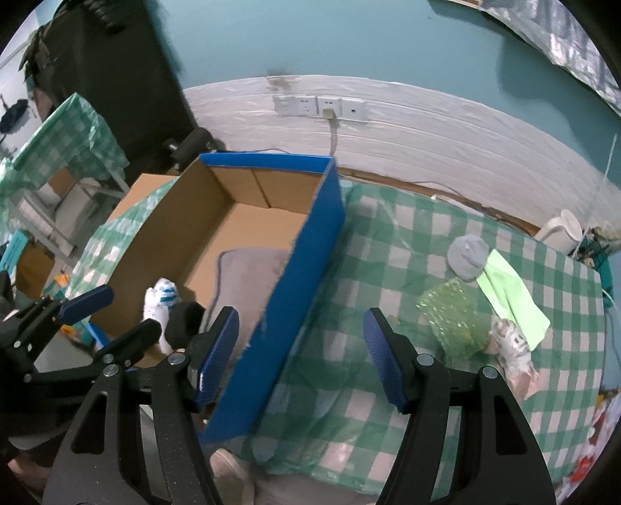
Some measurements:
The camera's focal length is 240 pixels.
Q1. The surface at (210, 354) and the surface at (354, 330): which is further from the camera?
A1. surface at (354, 330)

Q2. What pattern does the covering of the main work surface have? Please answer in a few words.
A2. Green-and-white checks

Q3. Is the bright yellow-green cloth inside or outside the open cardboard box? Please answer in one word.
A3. Outside

Q4. Camera-wise, the surface at (225, 441) or the surface at (188, 369), which is closer?
A4. surface at (188, 369)

Q5. Camera-wise, the surface at (238, 130) or the surface at (287, 190), which is closer?
A5. surface at (287, 190)

Q6. Which one is farther, camera-wise: the surface at (264, 321) or the green-and-white checked plastic cloth near (408, 249)?
A6. green-and-white checked plastic cloth near (408, 249)

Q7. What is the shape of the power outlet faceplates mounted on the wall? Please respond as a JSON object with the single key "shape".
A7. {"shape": "rectangular"}

